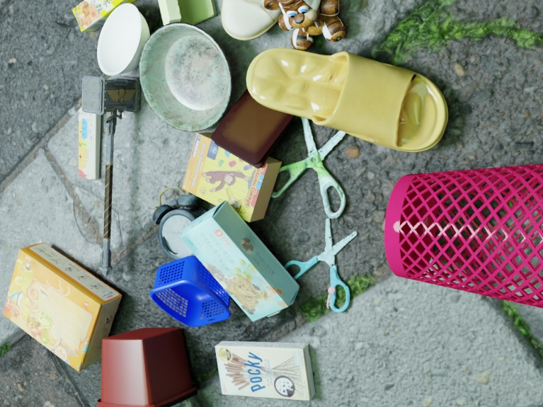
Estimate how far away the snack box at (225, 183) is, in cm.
94.7
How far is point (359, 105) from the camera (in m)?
0.778
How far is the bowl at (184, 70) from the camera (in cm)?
94.6
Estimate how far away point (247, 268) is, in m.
0.907
